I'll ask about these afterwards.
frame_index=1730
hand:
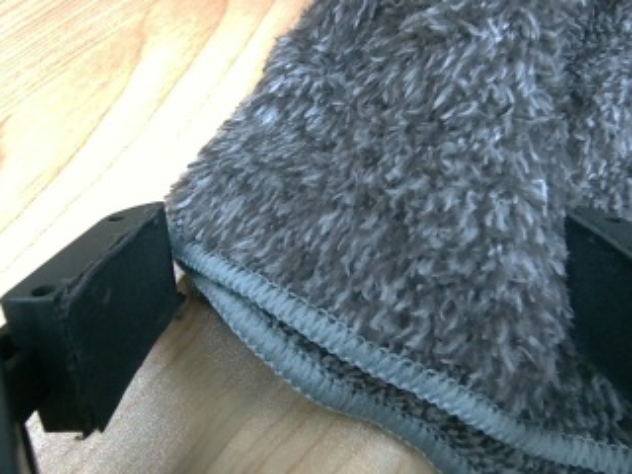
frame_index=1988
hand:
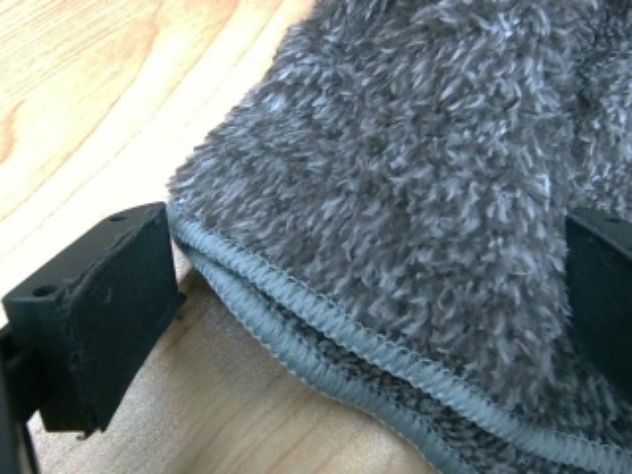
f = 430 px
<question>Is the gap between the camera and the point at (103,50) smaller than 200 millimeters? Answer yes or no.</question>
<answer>yes</answer>
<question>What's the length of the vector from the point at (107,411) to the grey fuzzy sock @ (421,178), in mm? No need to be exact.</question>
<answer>77 millimeters</answer>
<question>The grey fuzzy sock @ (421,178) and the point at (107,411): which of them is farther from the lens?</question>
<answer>the grey fuzzy sock @ (421,178)</answer>
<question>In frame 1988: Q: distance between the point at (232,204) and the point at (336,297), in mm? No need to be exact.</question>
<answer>30 millimeters</answer>
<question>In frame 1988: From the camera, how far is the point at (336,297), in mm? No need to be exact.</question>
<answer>95 millimeters</answer>
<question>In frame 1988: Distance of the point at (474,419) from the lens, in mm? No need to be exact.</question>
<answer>81 millimeters</answer>
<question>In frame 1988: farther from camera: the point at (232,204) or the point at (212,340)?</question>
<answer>the point at (212,340)</answer>
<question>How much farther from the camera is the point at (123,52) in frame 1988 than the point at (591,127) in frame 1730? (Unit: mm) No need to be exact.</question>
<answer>28 millimeters</answer>
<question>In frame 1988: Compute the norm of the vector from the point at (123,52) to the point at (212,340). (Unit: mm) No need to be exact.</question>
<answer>91 millimeters</answer>
